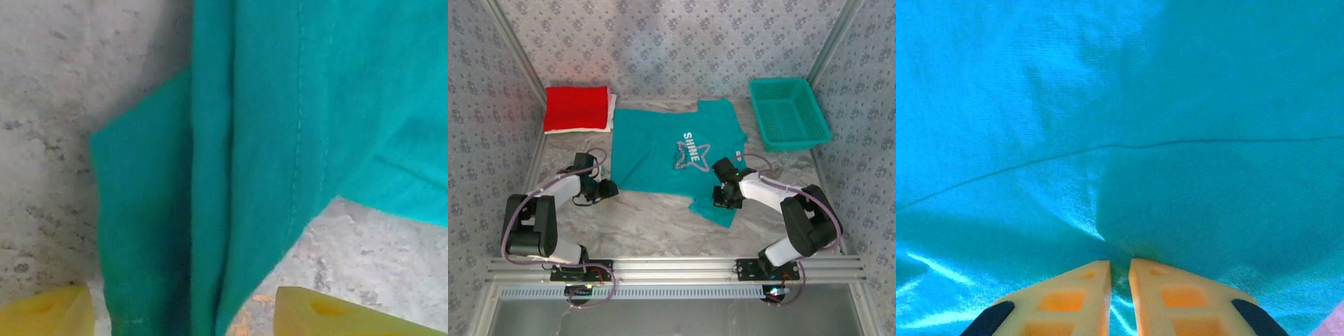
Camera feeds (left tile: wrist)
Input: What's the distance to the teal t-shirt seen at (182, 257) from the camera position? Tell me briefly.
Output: I'd estimate 9.4 centimetres.
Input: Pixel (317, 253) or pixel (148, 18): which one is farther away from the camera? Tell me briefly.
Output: Pixel (317, 253).
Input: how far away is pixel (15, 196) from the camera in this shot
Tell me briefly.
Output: That's 7.7 centimetres.
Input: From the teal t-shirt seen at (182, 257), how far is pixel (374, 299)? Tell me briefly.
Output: 6.7 centimetres
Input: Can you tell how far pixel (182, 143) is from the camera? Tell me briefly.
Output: About 8.7 centimetres from the camera.
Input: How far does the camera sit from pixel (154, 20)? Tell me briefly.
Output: 7.8 centimetres from the camera.
